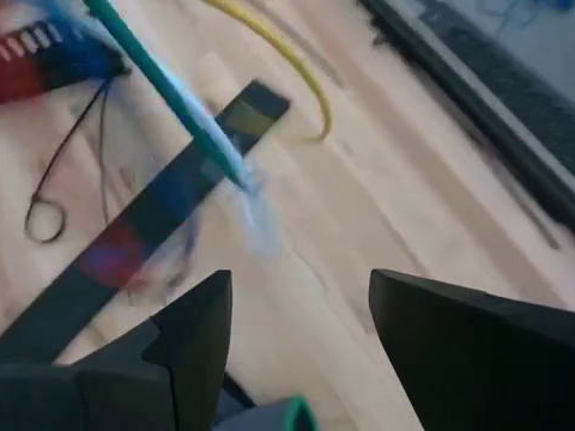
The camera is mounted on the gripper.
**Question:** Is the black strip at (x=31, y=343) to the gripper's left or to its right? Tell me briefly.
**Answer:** The black strip at (x=31, y=343)? left.

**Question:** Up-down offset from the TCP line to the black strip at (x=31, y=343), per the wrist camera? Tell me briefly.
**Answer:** Just 16.7 centimeters down.

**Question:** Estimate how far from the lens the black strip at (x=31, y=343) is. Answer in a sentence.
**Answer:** That's 34.0 centimeters.

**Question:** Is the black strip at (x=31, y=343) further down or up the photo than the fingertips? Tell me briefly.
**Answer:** In the photo, the black strip at (x=31, y=343) appears further down.

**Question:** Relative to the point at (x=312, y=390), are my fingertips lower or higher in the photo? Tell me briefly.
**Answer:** The fingertips are higher in the photo.

